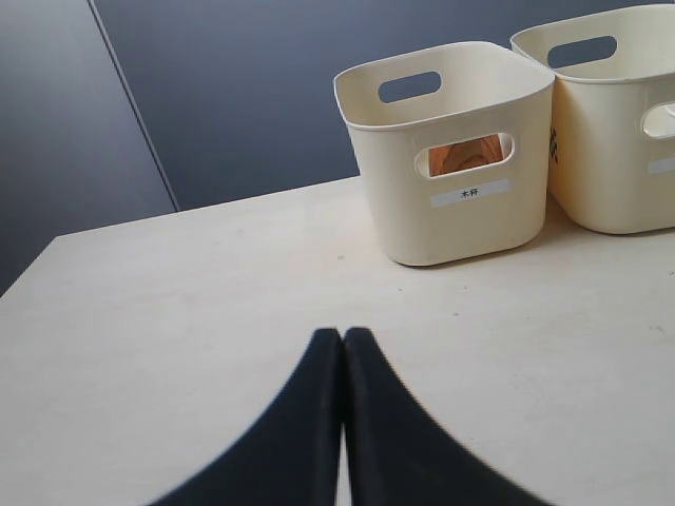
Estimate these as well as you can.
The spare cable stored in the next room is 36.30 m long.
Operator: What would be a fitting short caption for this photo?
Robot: Two storage bins on a table
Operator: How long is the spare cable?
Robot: 36.30 m
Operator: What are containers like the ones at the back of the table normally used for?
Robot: They are normally used for storing, sorting and carrying items.
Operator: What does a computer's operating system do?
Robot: It manages the computer's hardware and lets other programs run on it.
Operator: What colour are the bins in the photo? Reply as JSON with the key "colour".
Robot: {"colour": "cream"}
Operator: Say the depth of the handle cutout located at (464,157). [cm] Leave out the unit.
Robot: 56.1
